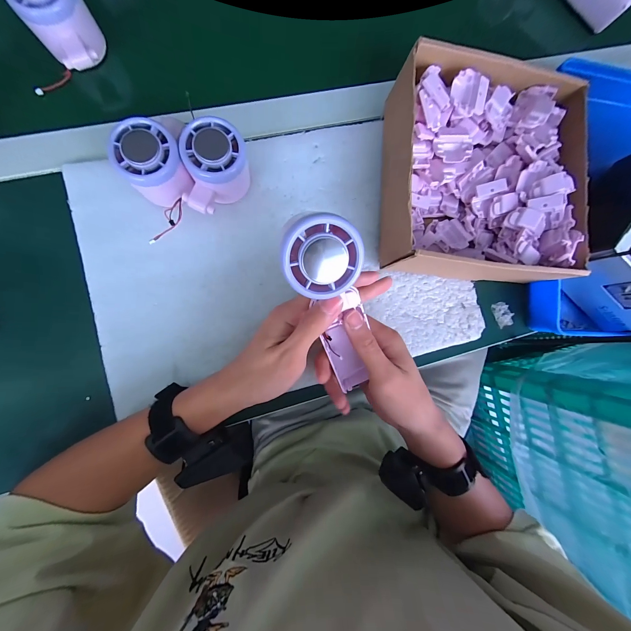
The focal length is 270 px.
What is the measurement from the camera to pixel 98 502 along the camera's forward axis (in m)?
0.221

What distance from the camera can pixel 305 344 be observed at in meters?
0.208

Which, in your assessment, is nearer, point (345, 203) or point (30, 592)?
point (30, 592)

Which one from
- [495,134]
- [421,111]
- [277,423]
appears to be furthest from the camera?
[277,423]

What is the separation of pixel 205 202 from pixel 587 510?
0.665 metres

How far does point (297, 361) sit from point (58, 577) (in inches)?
8.57

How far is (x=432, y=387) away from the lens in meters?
0.469

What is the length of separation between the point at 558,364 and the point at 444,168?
43.4 cm

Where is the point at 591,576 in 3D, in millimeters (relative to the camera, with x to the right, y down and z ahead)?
(426, 404, 416)

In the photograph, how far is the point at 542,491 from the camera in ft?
1.553

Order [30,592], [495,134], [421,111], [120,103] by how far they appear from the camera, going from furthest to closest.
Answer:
[120,103], [495,134], [421,111], [30,592]

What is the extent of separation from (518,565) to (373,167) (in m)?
0.409

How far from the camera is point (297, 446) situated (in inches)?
15.85

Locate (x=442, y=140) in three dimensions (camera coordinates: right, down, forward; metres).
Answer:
(0.129, -0.179, 0.275)

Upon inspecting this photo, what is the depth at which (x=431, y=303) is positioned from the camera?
0.314 meters

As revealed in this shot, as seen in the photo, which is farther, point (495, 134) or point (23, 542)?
point (495, 134)

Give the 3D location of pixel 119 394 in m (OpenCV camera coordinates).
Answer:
(-0.196, 0.079, 0.268)

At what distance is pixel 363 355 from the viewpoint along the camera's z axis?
219mm

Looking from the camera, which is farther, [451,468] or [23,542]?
[451,468]

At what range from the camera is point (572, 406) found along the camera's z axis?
1.306 ft

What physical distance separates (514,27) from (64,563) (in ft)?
2.619

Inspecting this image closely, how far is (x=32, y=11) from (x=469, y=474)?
581 millimetres

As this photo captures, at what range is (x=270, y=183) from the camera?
29.2 cm
